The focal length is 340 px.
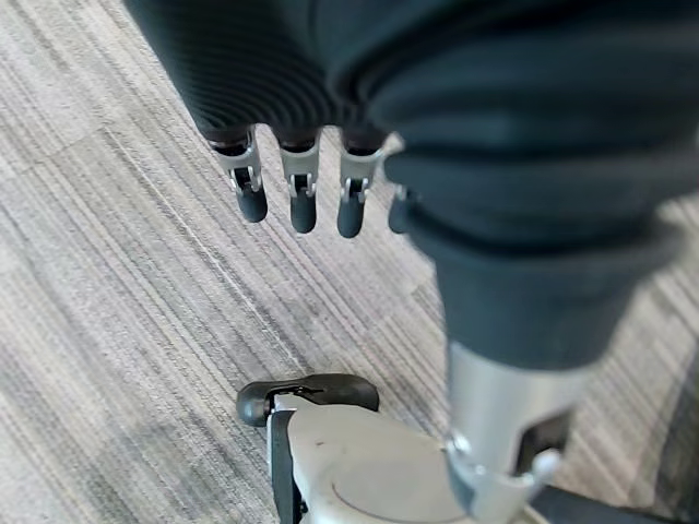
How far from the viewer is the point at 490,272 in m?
0.049

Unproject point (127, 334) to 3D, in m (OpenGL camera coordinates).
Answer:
(-0.295, -0.067, -0.441)

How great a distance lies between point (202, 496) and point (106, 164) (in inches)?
17.94

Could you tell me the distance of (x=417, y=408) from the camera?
0.485m

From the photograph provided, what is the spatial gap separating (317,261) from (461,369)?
0.443 meters

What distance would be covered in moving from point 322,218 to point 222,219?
0.464ft

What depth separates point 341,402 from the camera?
0.435 meters

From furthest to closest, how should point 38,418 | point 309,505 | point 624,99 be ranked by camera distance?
point 38,418 → point 309,505 → point 624,99

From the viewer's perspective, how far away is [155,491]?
418 mm

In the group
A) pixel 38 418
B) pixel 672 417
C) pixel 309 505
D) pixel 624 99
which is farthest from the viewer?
pixel 672 417

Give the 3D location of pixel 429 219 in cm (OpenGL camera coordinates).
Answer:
(1.2, 1.1, -5.7)

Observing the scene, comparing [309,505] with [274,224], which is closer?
[309,505]

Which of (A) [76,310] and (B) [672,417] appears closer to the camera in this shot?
(A) [76,310]

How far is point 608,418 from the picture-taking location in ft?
1.752

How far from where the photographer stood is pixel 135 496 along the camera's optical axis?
16.30 inches

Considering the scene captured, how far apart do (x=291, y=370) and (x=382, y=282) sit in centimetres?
18.1

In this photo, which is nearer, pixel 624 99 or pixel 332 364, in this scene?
pixel 624 99

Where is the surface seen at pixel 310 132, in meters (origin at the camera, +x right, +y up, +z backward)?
(-0.015, 0.050, -0.114)

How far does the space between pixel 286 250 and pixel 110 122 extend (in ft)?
0.978

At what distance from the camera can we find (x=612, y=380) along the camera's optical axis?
547 millimetres

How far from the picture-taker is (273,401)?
0.416 metres

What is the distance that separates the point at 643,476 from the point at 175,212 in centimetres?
81.0

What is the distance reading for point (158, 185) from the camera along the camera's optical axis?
1.555 ft
